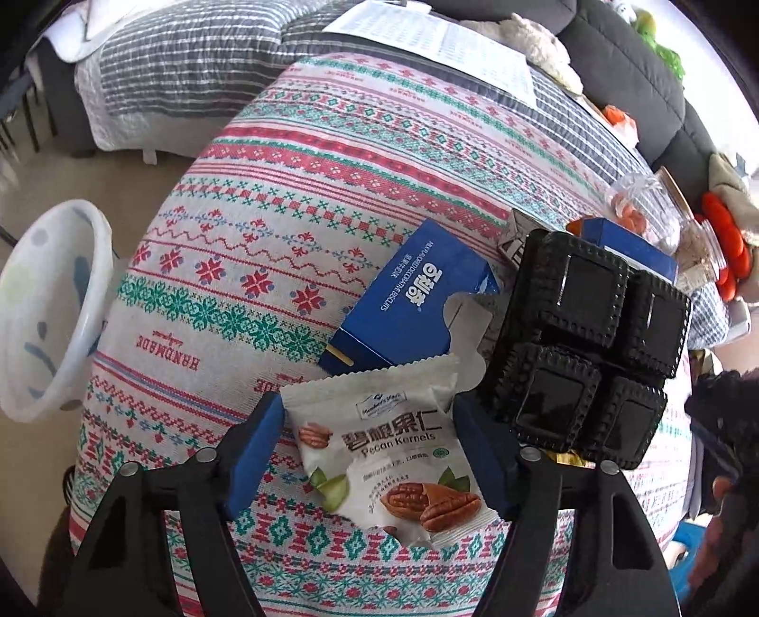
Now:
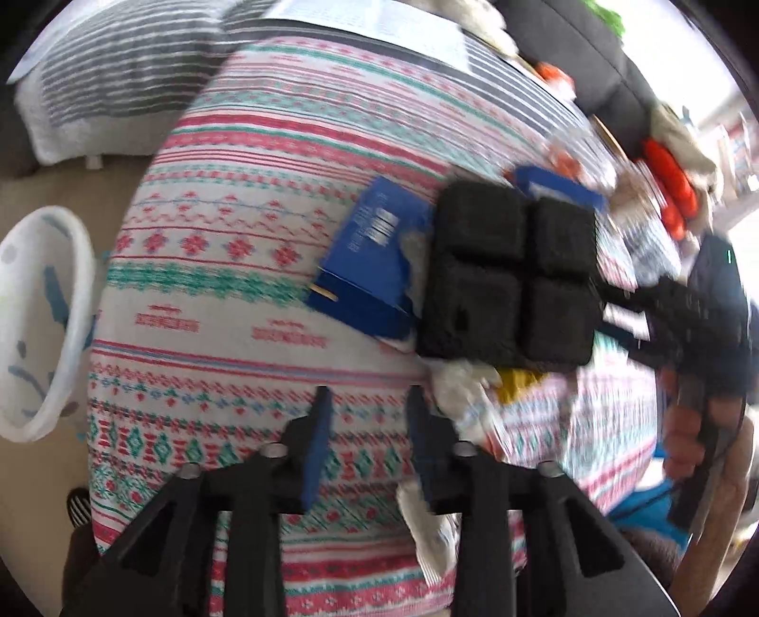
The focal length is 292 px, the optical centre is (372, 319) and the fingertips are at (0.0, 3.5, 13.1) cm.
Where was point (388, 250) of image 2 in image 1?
[421, 311]
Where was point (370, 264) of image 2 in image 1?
[394, 326]
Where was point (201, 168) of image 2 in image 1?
[233, 185]
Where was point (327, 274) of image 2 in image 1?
[343, 332]
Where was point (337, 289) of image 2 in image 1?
[351, 352]
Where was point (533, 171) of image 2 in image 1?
[606, 226]
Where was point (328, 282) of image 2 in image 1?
[342, 342]
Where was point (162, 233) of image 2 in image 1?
[180, 252]
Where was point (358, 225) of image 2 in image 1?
[394, 274]
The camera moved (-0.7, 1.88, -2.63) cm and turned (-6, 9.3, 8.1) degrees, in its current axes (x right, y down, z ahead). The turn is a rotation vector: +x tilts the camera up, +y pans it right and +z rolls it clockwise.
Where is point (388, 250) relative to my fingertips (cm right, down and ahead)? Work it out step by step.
Same point in image 1: (421, 311)
Lens distortion: small
With the camera's turn undone = (421, 311) rotated by (6, -9.3, -8.1) degrees = (370, 277)
Shift in y = 277 - 250 = 27 px
Pixels from centre = 277 - 319 = -42 px
Depth = (focal length * move down - pixels from centre * move ahead) / shift = (292 * 1.88 - (-42) * (-2.63)) / 27 = (548.96 - 110.46) / 27 = 438.5 / 27 = 16.2 cm
Right of the camera = (x - centre x) * depth / focal length = (388 - 372) * 16.2 / 292 = 0.9 cm
Down from the camera = (y - centre y) * depth / focal length = (250 - 319) * 16.2 / 292 = -3.8 cm
Offset = (right, down, depth) - fingertips = (0.9, -3.8, 16.2) - (0.0, 3.5, 13.1) = (0.9, -7.3, 3.1) cm
Between the fingers? no
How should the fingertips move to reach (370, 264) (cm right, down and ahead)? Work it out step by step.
Same point in image 1: (394, 326)
Lens distortion: small
With the camera's turn undone = (394, 326) rotated by (6, -9.3, -8.1) degrees = (345, 296)
Shift in y = 296 - 264 = 32 px
Pixels from centre = 296 - 319 = -23 px
Depth = (focal length * move down - pixels from centre * move ahead) / shift = (292 * 1.88 - (-23) * (-2.63)) / 32 = (548.96 - 60.49) / 32 = 488.47 / 32 = 15.3 cm
Right of the camera = (x - centre x) * depth / focal length = (370 - 372) * 15.3 / 292 = -0.1 cm
Down from the camera = (y - centre y) * depth / focal length = (264 - 319) * 15.3 / 292 = -2.9 cm
Offset = (right, down, depth) - fingertips = (-0.1, -2.9, 15.3) - (0.0, 3.5, 13.1) = (-0.1, -6.4, 2.2) cm
Between the fingers? no
